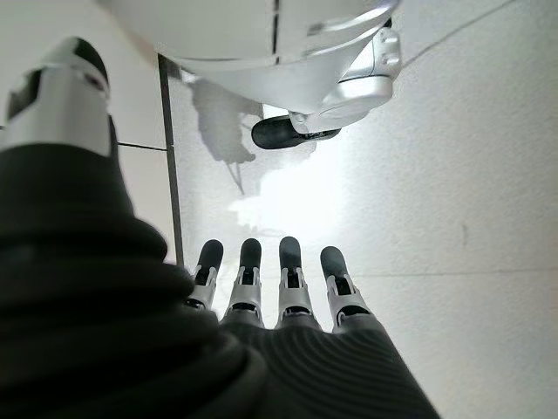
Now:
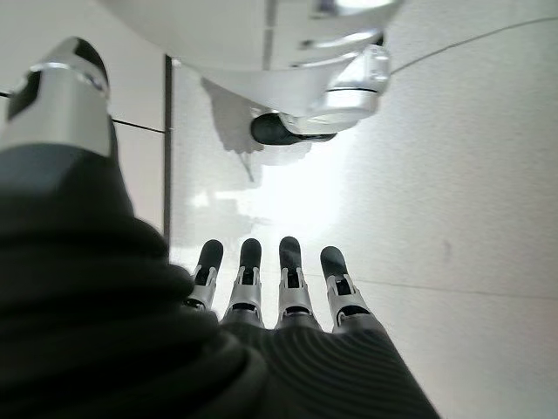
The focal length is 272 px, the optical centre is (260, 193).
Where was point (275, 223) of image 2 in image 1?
[287, 226]
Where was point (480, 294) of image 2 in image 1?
[505, 273]
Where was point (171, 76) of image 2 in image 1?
[168, 94]
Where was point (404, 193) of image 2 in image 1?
[415, 180]
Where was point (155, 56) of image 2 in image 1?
[151, 77]
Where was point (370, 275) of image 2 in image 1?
[390, 267]
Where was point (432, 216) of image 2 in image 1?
[446, 199]
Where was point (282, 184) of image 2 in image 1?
[290, 186]
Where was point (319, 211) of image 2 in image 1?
[330, 209]
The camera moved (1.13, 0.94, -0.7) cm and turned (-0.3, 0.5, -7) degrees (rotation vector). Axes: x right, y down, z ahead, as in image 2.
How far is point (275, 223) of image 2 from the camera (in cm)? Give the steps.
Same point in image 1: (287, 226)
Lens distortion: small
Without the rotation = (287, 226) rotated by (0.3, -0.5, 7) degrees = (280, 227)
Disparity in x = 280 - 275 = 5 px, too small to triangulate
Depth by eye ≈ 61.2 cm
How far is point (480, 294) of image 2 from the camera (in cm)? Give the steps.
Same point in image 1: (505, 273)
Lens distortion: too large to triangulate
Depth by eye ≈ 62.3 cm
